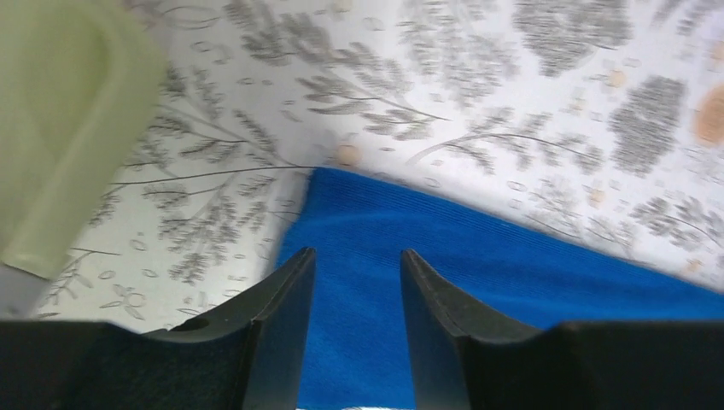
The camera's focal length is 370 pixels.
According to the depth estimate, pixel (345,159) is 7.2in from the camera.
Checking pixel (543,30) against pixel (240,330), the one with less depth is pixel (240,330).
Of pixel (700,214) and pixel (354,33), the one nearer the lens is pixel (354,33).
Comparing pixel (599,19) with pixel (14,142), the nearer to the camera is pixel (14,142).
